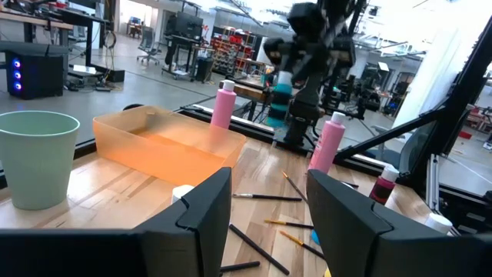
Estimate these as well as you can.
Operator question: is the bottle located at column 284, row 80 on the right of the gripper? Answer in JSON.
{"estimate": true}
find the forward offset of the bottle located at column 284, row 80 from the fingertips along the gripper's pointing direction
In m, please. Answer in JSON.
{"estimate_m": 0.349}
